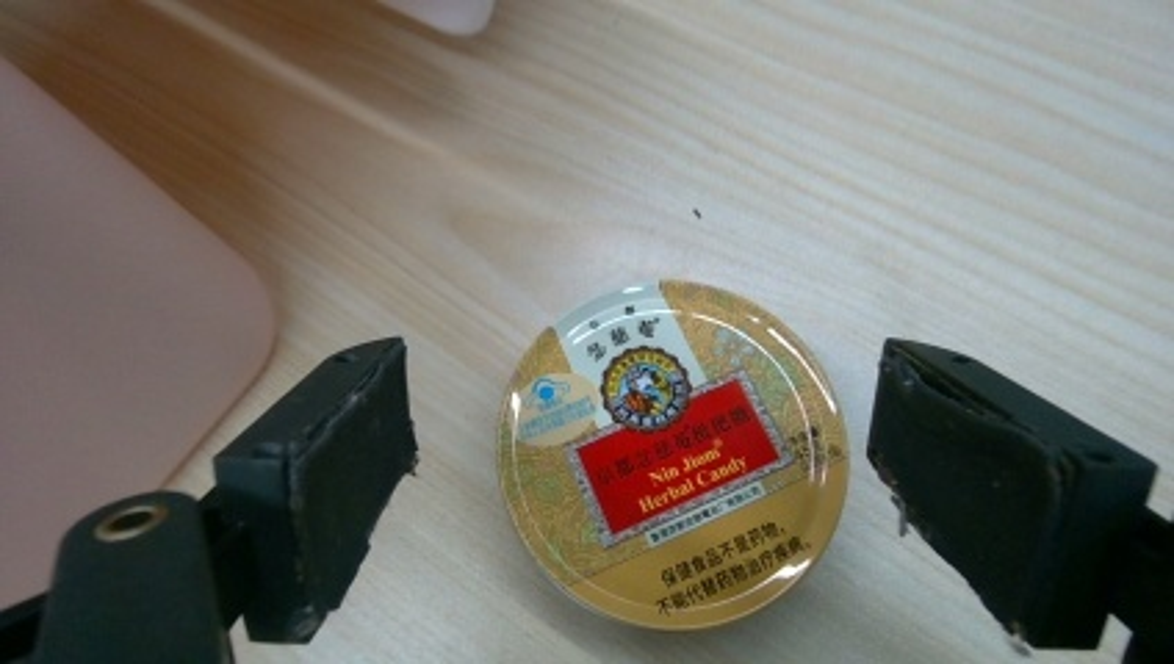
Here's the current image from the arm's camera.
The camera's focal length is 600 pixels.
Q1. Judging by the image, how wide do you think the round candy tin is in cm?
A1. Approximately 6.9 cm

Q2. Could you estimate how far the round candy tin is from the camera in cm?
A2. Approximately 12.0 cm

